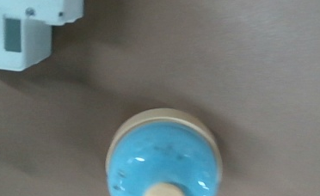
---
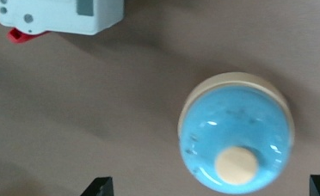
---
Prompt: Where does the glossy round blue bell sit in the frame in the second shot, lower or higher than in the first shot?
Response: higher

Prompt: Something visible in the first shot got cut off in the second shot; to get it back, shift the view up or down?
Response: up

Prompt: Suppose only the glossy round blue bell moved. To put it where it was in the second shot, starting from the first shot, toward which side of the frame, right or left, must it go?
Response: right

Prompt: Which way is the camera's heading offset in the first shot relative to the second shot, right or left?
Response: right

